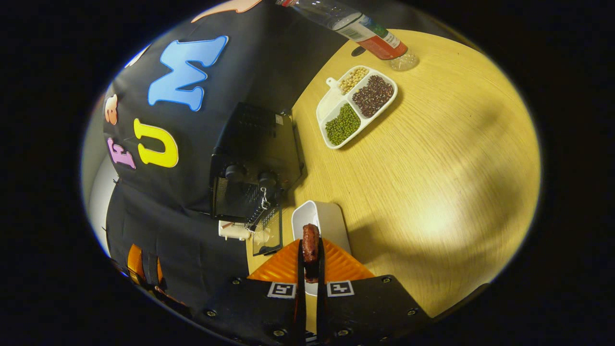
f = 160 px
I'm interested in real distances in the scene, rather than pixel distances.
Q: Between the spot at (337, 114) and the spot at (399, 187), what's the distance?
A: 17.2 centimeters.
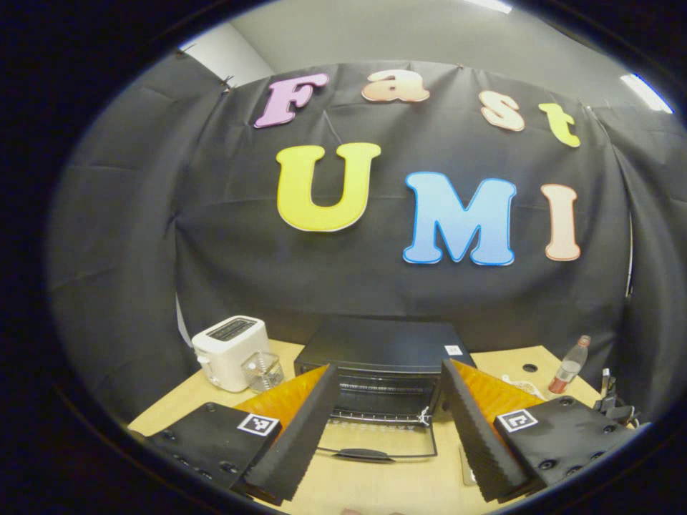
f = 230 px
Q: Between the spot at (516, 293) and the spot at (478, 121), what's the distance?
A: 69.6 centimeters.
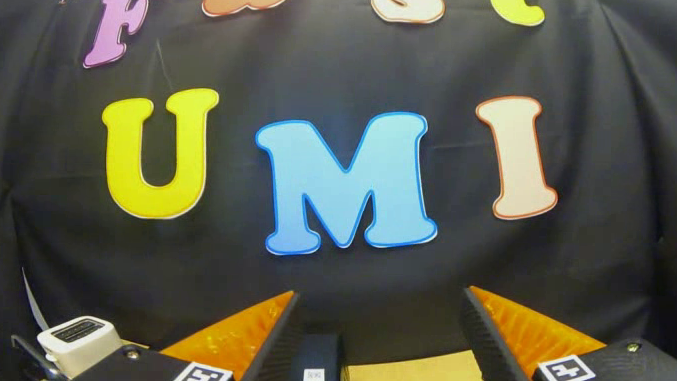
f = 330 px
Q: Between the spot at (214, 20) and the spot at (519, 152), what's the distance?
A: 74.6 centimeters.
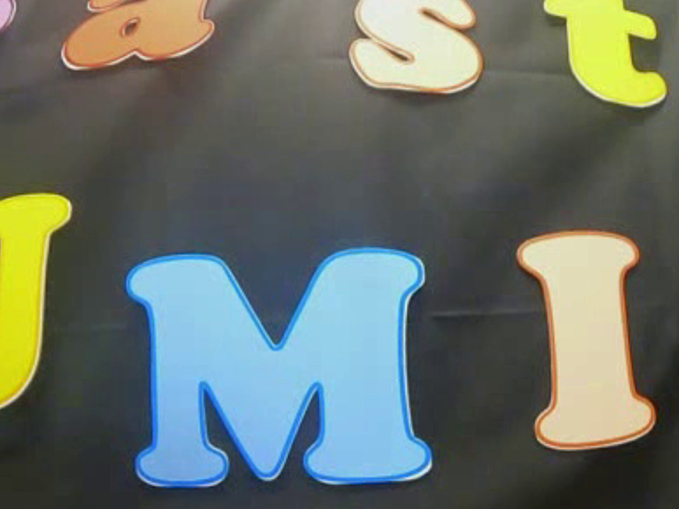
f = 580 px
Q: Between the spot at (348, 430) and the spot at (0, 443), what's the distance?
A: 42.2 centimeters.
